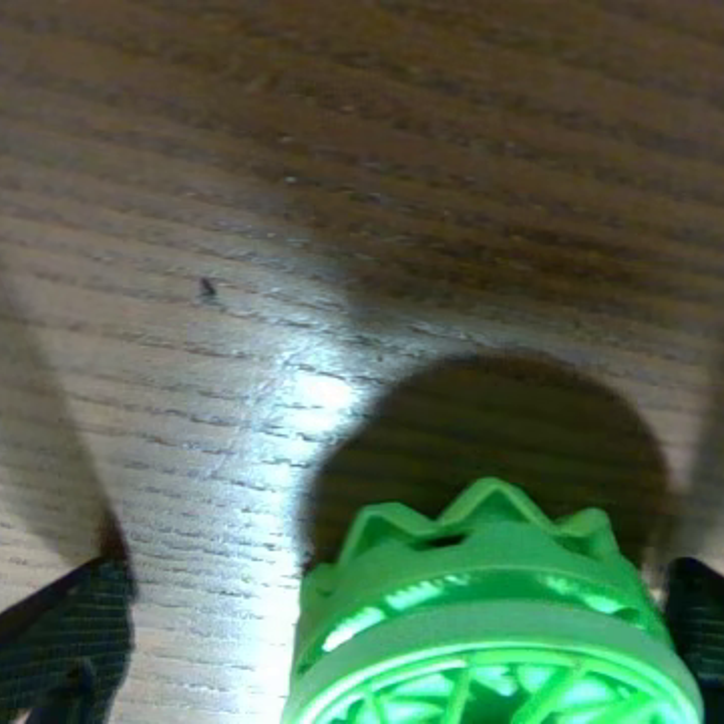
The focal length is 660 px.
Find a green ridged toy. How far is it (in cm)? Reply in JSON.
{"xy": [481, 620], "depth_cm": 6.6}
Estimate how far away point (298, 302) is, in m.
0.07
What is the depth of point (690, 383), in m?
0.08
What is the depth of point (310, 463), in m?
0.08
